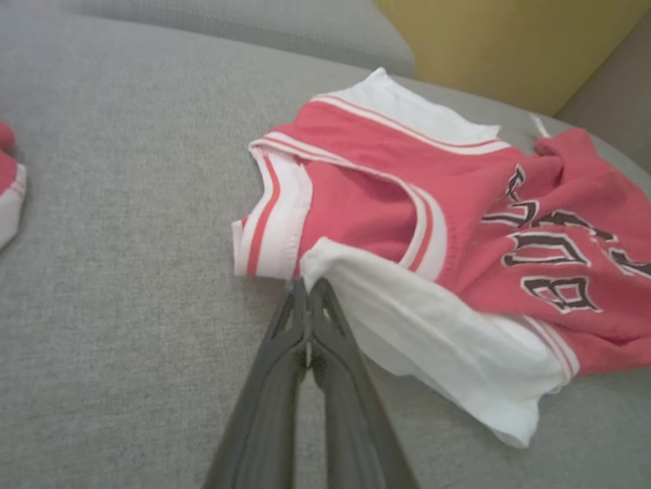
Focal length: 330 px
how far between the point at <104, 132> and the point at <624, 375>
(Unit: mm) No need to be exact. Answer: about 325 mm
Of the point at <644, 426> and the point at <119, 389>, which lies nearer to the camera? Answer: the point at <119, 389>
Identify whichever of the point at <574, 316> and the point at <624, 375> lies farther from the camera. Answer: the point at <624, 375>
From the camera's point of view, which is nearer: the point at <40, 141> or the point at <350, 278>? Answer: the point at <350, 278>
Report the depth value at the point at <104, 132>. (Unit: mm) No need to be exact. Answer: about 165 mm
